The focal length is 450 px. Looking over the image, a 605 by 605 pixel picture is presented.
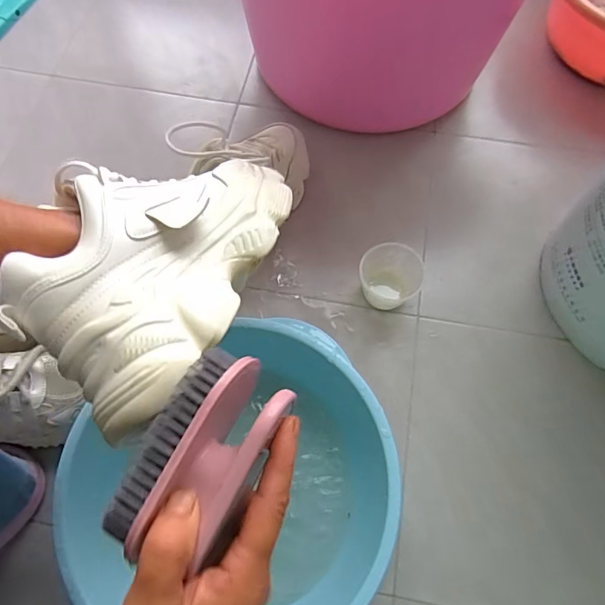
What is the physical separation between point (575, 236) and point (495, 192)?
0.171 meters

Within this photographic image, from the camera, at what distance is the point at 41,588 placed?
446 mm

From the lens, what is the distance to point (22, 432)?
45.0 centimetres

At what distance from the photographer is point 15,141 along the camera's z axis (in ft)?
2.382

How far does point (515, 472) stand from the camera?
0.492 meters

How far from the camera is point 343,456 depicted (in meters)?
0.478

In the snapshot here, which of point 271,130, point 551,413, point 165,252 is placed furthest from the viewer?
point 271,130

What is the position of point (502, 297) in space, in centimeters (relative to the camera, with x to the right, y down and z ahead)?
(25.7, -0.6, 58.1)

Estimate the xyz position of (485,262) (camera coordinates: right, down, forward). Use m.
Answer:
(0.246, -0.053, 0.606)

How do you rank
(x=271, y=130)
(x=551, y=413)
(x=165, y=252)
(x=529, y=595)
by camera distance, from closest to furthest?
(x=165, y=252)
(x=529, y=595)
(x=551, y=413)
(x=271, y=130)

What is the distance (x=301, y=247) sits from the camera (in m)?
0.602

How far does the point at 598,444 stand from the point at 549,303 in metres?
0.173

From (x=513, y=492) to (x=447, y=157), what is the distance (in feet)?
1.491

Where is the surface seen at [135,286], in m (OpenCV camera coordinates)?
(-0.097, -0.009, 0.262)

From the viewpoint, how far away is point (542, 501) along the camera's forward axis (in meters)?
0.477

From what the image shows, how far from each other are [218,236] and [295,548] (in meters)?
0.324

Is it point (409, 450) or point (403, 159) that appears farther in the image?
point (403, 159)

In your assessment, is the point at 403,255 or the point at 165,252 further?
the point at 403,255

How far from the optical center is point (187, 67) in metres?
0.715

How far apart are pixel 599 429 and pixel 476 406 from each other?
0.135 m

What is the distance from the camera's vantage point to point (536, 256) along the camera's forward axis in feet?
1.986

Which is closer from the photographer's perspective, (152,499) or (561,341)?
(152,499)

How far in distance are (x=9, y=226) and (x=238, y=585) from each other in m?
0.232
